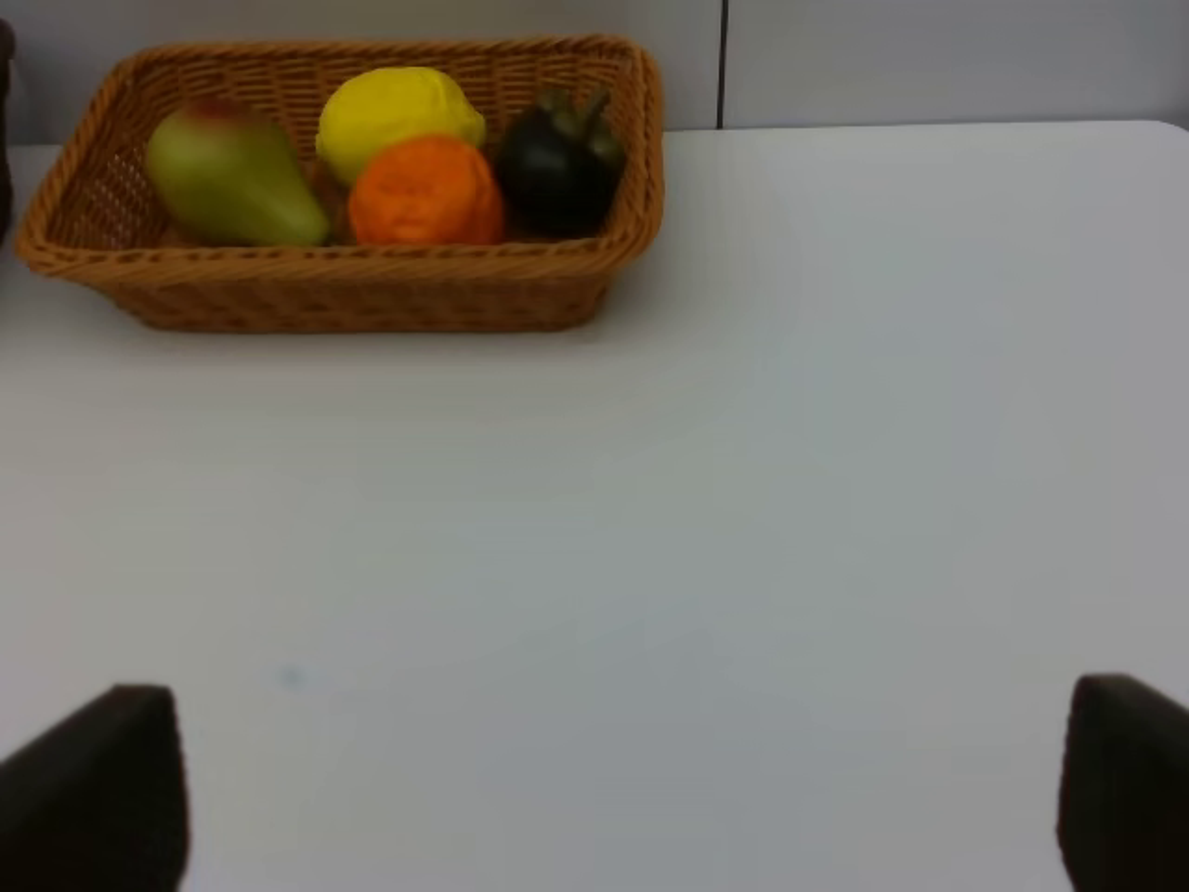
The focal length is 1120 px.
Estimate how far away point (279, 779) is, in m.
0.393
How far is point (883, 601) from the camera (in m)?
0.433
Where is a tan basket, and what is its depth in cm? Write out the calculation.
Pixel: (97, 227)
Edges: (39, 188), (661, 183)
Span in pixels = √((661 − 39)² + (188 − 183)²) = 622 px
True span ≈ 29.3 cm
Distance from the camera = focal length × true span / span in pixels = 1120 × 29.3 / 622 = 52.8 cm
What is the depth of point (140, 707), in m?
0.109
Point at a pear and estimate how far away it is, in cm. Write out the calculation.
Pixel: (220, 166)
Edges: (172, 215), (294, 154)
Span in pixels = √((294 − 172)² + (215 − 154)²) = 136 px
True span ≈ 6.8 cm
Distance from the camera = focal length × true span / span in pixels = 1120 × 6.8 / 136 = 56.0 cm
